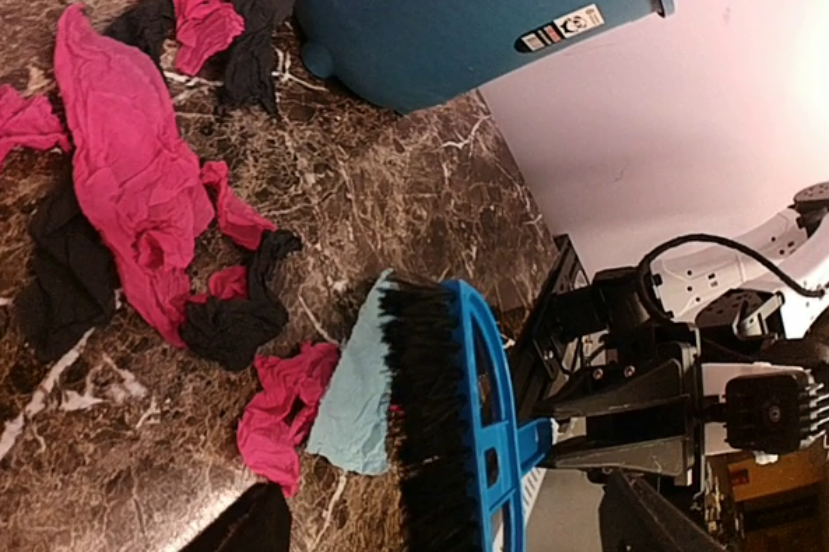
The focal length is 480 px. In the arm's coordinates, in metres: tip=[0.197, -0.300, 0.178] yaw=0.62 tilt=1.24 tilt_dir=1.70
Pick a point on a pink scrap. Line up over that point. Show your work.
Pink scrap: pixel (277, 418)
Where the gripper would land: (154, 489)
Error right in the picture ≈ 0.060 m
Error up in the picture ≈ 0.049 m
Picture right, in the arm's axes = (cos(yaw), sin(yaw)) = (cos(0.62), sin(0.62)) = (0.814, 0.581)
Picture up, in the arm's axes = (-sin(yaw), cos(yaw)) = (-0.581, 0.814)
Move = error right × picture right + error up × picture up = 0.060 × (0.814, 0.581) + 0.049 × (-0.581, 0.814) = (0.020, 0.075) m
Goal = tip + move = (0.197, -0.300) + (0.020, 0.075) = (0.217, -0.225) m
Distance to move = √(0.020² + 0.075²) = 0.078 m
Lined up before the move (within 0.02 m)? 0.078 ≥ 0.02, so no
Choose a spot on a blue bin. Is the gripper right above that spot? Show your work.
Blue bin: pixel (421, 7)
Where the gripper would land: (154, 489)
Error right in the picture ≈ 0.042 m
Error up in the picture ≈ 0.307 m
Picture right, in the arm's axes = (cos(yaw), sin(yaw)) = (cos(0.62), sin(0.62)) = (0.814, 0.581)
Picture up, in the arm's axes = (-sin(yaw), cos(yaw)) = (-0.581, 0.814)
Move = error right × picture right + error up × picture up = 0.042 × (0.814, 0.581) + 0.307 × (-0.581, 0.814) = (-0.144, 0.274) m
Goal = tip + move = (0.197, -0.300) + (-0.144, 0.274) = (0.053, -0.026) m
Distance to move = √((-0.144)² + 0.274²) = 0.310 m
Lined up (within 0.02 m)? 0.310 ≥ 0.02, so no
